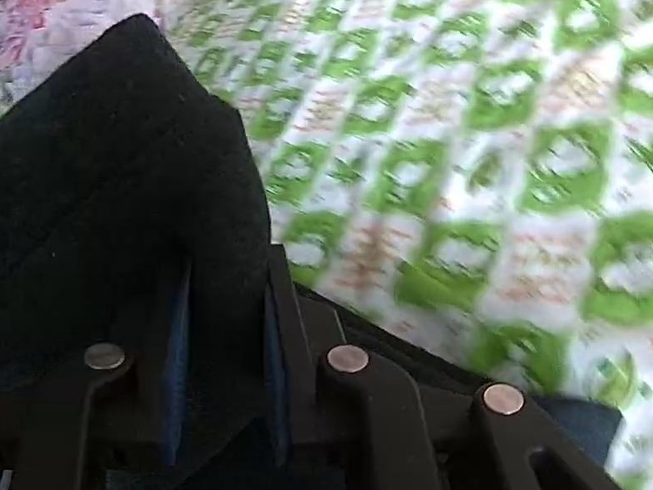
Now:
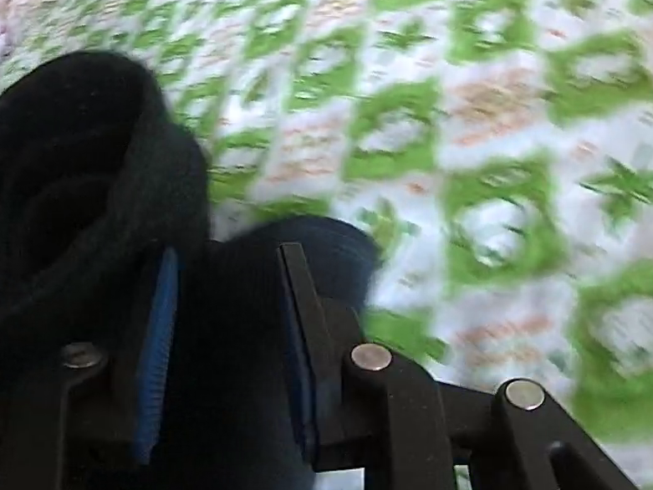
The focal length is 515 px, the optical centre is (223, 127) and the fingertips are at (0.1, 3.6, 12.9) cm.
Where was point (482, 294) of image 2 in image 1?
out of view
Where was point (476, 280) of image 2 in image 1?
out of view
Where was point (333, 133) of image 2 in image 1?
[573, 253]
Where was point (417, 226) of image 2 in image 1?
[651, 388]
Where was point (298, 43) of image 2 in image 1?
[533, 126]
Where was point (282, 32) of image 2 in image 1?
[512, 106]
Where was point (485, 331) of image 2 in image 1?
out of view
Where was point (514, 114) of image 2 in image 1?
out of view
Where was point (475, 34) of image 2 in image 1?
out of view
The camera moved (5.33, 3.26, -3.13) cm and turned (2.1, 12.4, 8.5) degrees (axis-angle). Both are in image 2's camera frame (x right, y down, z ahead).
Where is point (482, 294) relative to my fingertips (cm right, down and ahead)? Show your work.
In image 1: out of view, so can't triangulate
Estimated depth ≈ 12.5 cm
Right of the camera ≈ 7.2 cm
Down from the camera ≈ 4.7 cm
Offset = (right, down, depth) - fingertips = (7.2, 4.7, 12.5) - (0.1, 3.6, 12.9) = (7.1, 1.1, -0.4) cm
Is that point where the fingertips would close? no
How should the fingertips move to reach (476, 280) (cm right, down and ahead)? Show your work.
In image 1: out of view, so can't triangulate
Estimated depth ≈ 12.9 cm
Right of the camera ≈ 7.2 cm
Down from the camera ≈ 4.4 cm
Offset = (right, down, depth) - fingertips = (7.2, 4.4, 12.9) - (0.1, 3.6, 12.9) = (7.1, 0.8, 0.0) cm
Is that point where the fingertips would close? no
